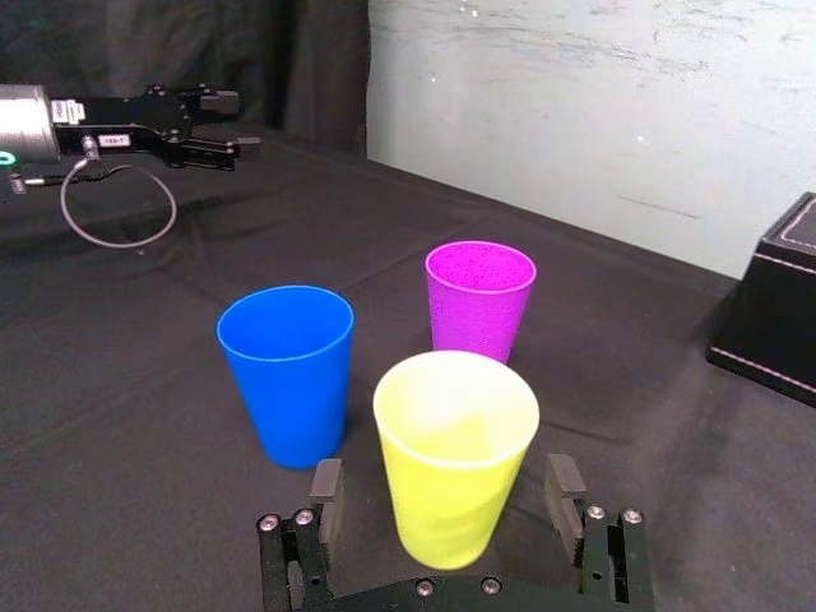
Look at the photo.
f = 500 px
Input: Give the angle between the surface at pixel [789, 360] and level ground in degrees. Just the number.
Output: 90
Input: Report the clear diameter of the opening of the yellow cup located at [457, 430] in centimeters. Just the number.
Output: 6.0
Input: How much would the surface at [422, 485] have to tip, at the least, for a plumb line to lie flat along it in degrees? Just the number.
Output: 8
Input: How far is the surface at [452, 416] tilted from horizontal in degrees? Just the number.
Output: 76
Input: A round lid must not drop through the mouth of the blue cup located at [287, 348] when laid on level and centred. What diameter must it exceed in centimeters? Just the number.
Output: 6.1
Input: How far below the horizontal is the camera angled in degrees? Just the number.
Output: 33
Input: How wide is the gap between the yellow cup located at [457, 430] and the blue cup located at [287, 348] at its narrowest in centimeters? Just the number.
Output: 3.1
